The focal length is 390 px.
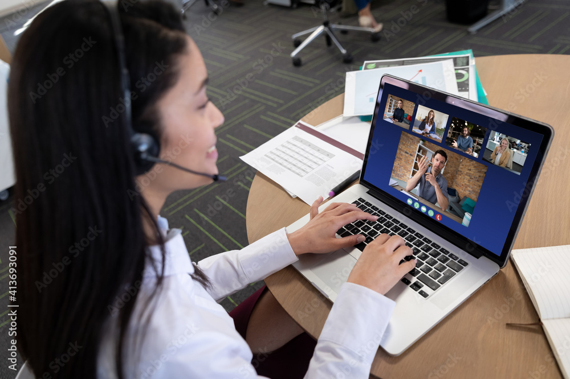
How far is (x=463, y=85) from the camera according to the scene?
46.0 inches

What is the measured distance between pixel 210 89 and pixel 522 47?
2.28 meters

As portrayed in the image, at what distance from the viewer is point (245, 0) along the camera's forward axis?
4.61 m

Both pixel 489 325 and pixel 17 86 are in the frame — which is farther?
pixel 489 325

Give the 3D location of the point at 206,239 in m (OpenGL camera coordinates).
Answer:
(-0.40, -0.26, -1.96)

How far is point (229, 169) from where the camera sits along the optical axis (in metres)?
2.32

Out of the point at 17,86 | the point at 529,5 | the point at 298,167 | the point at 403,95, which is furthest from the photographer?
the point at 529,5

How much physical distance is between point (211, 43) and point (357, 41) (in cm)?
147

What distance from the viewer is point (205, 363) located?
1.83 ft

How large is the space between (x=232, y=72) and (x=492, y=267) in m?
2.93

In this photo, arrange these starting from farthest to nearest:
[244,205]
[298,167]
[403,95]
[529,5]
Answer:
1. [529,5]
2. [244,205]
3. [298,167]
4. [403,95]

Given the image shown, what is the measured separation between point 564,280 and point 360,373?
39 centimetres

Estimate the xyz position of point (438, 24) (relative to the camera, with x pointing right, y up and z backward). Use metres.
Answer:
(1.27, 1.37, -3.21)

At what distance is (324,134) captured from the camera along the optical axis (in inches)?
45.4

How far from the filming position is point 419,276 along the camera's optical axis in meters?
0.74

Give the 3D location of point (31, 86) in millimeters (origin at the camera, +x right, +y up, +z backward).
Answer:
(-333, 135, -505)

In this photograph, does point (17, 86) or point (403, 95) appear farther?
point (403, 95)

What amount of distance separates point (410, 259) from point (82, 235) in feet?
1.92

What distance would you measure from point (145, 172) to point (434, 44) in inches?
116

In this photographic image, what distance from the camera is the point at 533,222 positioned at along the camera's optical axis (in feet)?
2.66

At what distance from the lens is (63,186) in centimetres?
52

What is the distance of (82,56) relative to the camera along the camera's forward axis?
0.50 m

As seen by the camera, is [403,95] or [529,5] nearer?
[403,95]
